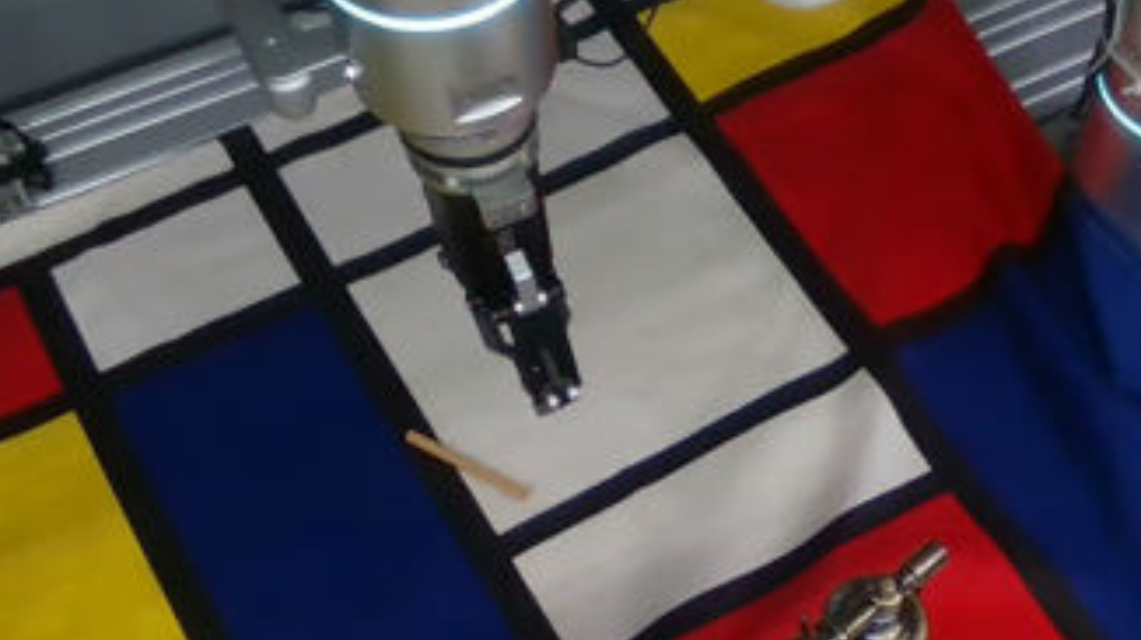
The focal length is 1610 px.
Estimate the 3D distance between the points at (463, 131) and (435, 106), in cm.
2.0
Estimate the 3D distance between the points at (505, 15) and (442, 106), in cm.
5.4
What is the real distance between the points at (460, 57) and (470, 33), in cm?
1.2
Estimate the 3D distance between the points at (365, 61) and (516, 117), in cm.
7.2
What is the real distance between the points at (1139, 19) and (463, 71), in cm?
50.3
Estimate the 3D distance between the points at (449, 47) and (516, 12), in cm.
3.3
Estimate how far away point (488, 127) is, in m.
0.743
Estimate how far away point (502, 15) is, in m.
0.696
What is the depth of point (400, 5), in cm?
67.0
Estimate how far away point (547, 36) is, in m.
0.739
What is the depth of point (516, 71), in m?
0.726
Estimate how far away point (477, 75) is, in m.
0.713
